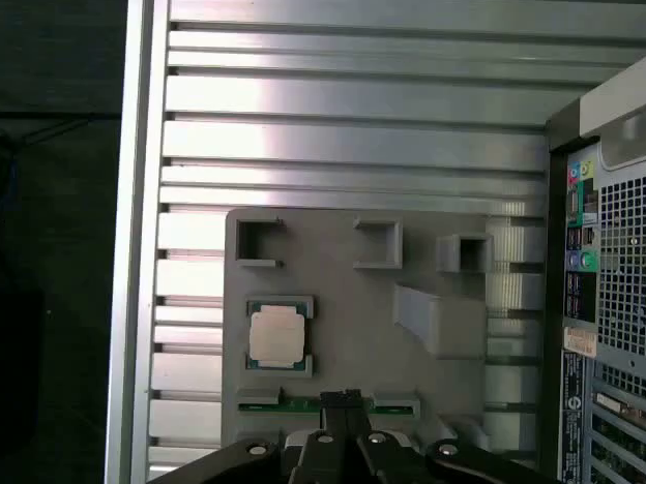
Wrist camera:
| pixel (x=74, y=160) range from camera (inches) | 48 |
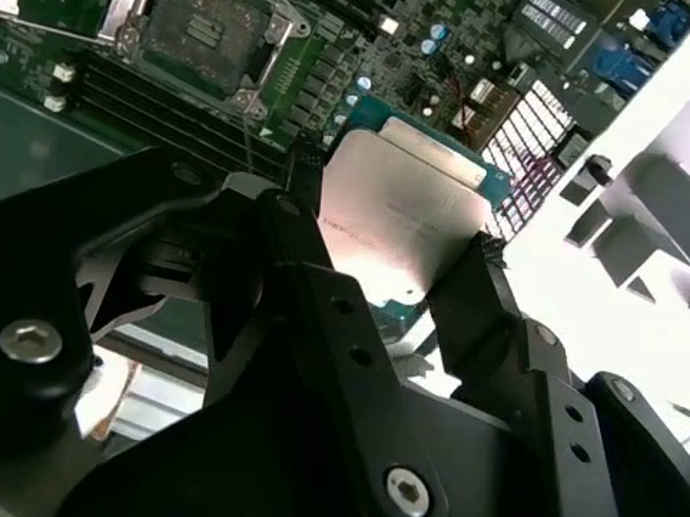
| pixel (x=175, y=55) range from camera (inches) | 13 |
